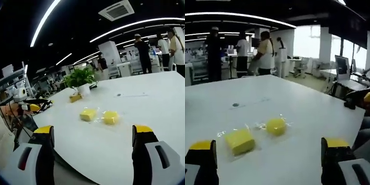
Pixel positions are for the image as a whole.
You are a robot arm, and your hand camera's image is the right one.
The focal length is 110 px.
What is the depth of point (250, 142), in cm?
32.9
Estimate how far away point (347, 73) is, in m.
0.929
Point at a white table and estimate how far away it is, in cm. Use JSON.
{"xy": [271, 162], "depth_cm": 28.5}
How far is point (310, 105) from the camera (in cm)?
66.2
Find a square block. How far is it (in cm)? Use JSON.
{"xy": [239, 141], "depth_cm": 31.7}
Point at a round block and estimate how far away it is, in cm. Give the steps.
Position in the image: (277, 125)
Edge pixels: (265, 127), (286, 127)
Apparent size = 286 - 265 = 21 px
Actual size ≈ 8.3 cm
Depth = focal length * actual size / apparent size = 110 * 8.3 / 21 = 43.5 cm
